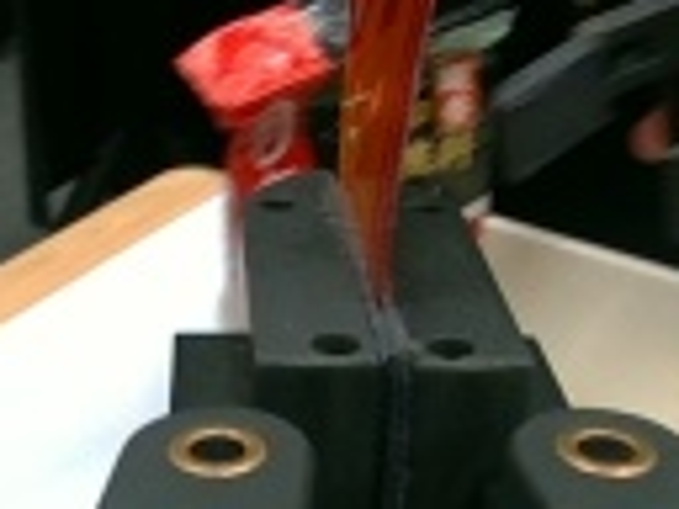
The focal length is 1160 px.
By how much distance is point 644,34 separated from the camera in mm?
326

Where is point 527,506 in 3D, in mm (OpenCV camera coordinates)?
(12, 16, 75)

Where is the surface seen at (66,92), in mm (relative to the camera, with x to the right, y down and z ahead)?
(-410, -240, 1716)

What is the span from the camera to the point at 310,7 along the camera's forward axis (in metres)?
0.442

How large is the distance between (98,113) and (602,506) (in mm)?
1733

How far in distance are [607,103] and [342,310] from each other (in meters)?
0.245

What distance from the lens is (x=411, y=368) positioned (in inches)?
3.38

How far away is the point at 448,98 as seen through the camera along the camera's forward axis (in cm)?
50.2

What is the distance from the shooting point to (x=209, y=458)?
3.11 inches

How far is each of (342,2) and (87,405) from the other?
0.241 meters

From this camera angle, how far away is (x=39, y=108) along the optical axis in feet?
5.598

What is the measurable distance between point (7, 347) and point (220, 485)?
0.561m

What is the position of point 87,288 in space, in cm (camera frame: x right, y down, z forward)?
(-14.7, 2.0, 66.4)

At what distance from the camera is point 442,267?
0.106 meters

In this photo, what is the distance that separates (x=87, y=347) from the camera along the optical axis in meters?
0.610

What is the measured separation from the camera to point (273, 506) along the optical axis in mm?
71
